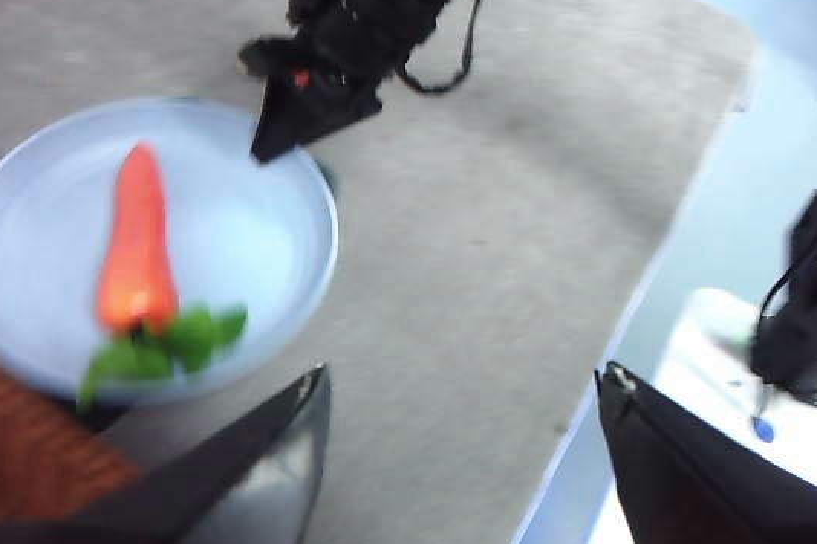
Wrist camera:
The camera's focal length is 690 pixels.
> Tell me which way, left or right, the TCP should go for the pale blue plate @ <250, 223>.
left
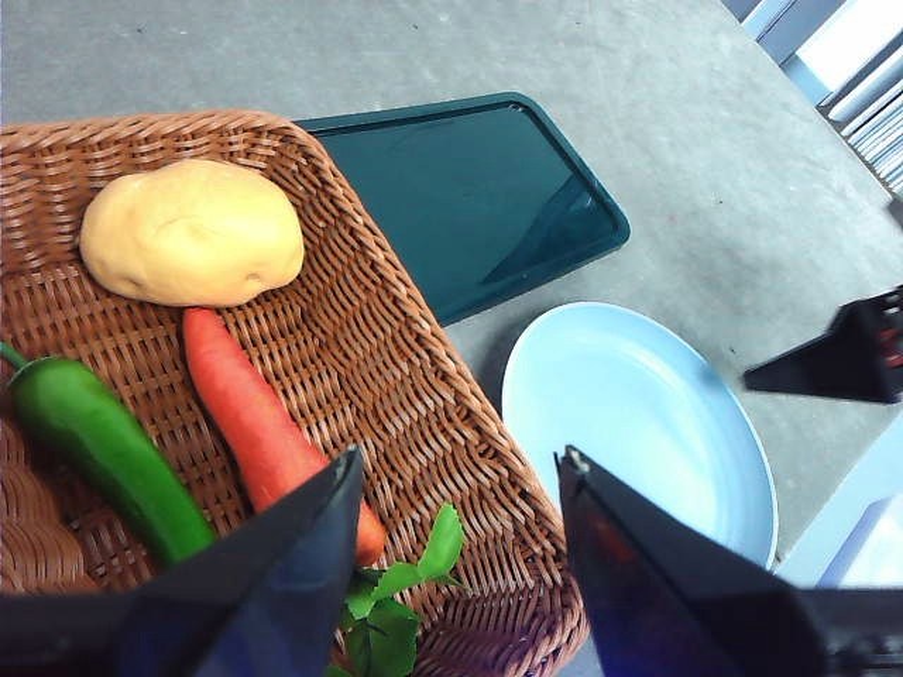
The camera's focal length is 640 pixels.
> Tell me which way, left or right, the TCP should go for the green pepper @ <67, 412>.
left
